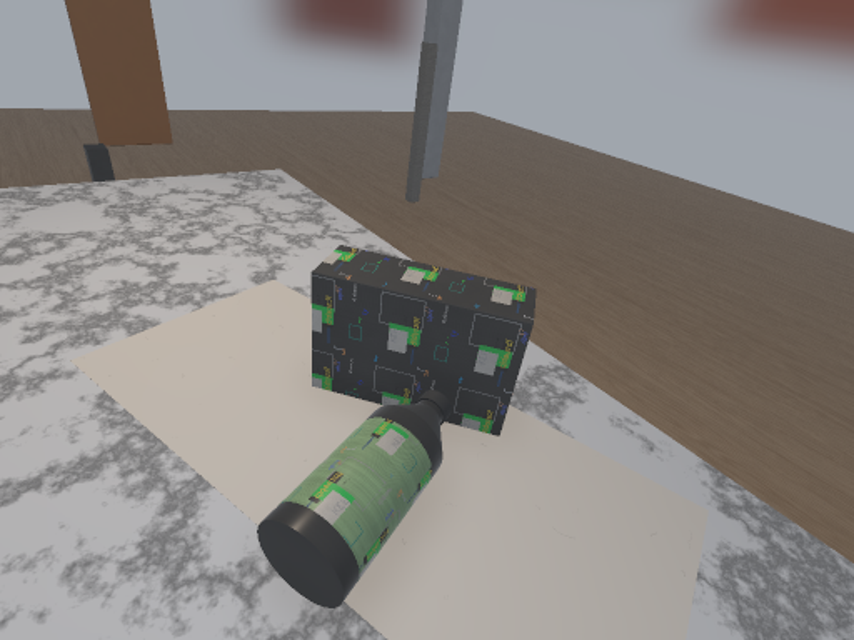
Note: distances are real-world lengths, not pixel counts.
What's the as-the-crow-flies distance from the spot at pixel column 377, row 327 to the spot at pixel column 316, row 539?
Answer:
7.4 inches
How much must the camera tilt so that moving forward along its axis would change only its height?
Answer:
58°
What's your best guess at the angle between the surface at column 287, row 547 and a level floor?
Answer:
90°
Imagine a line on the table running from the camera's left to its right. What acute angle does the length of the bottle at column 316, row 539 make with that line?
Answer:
60°
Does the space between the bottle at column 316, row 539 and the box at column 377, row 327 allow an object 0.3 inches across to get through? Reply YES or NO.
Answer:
YES
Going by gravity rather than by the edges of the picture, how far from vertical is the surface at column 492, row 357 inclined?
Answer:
0°
